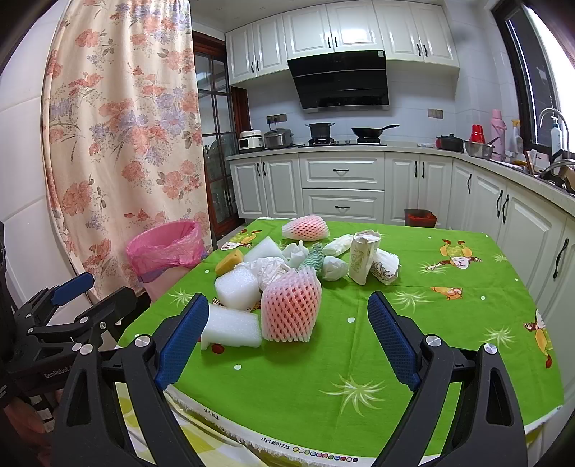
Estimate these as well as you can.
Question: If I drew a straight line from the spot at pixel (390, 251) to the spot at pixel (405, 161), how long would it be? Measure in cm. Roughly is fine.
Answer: 138 centimetres

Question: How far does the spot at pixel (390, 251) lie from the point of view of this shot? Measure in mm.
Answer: 494 millimetres

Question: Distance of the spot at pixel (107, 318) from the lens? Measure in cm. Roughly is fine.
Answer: 10 centimetres

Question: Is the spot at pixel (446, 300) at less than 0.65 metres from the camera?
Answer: yes

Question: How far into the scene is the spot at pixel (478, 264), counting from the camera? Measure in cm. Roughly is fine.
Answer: 38 centimetres

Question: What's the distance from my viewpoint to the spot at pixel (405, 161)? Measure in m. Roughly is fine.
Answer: 1.51 metres

